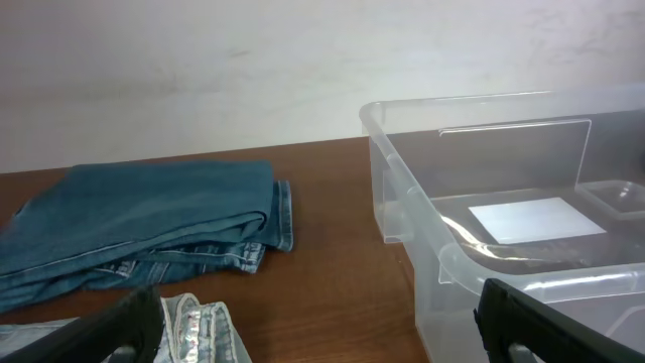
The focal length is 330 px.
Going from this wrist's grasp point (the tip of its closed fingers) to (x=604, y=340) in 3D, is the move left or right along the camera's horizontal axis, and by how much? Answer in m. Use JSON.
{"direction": "right", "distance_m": 0.053}

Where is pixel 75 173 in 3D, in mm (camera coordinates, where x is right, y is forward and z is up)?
(-362, 471, 12)

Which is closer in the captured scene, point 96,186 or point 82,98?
point 96,186

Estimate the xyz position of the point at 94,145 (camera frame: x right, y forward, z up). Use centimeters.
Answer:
(-40.6, 57.2, 6.5)

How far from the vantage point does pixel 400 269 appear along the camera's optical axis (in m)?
0.334

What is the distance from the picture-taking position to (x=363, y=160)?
0.553 m

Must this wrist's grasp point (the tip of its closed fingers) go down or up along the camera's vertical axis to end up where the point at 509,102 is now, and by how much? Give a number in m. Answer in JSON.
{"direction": "up", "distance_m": 0.126}

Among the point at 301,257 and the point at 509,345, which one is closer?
the point at 509,345

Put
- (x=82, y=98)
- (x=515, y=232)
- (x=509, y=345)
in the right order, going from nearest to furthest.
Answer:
(x=509, y=345)
(x=515, y=232)
(x=82, y=98)

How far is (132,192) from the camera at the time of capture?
0.431 meters

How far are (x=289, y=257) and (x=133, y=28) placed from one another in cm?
43.4

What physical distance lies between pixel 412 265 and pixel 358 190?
6.35 inches

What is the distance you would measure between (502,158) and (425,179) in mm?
100

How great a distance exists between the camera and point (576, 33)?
60.5 cm

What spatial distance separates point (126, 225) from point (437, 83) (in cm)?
55.1

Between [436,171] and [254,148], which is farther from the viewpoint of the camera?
[254,148]

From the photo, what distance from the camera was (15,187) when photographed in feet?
1.727

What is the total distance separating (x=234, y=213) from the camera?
0.344m

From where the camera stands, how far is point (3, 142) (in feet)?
1.797

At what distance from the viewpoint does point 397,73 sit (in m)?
0.592

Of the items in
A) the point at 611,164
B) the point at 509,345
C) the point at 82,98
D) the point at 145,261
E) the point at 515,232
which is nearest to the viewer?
the point at 509,345

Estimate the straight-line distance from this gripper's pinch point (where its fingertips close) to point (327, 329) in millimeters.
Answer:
204

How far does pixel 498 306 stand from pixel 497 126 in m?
0.357

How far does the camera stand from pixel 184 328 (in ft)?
0.743

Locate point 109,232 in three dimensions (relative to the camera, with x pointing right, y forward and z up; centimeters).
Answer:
(-21.6, 32.6, -5.0)

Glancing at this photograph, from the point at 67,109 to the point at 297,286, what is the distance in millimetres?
509

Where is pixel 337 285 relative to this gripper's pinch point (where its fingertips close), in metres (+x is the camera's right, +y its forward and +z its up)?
(0.014, 0.224, -0.067)
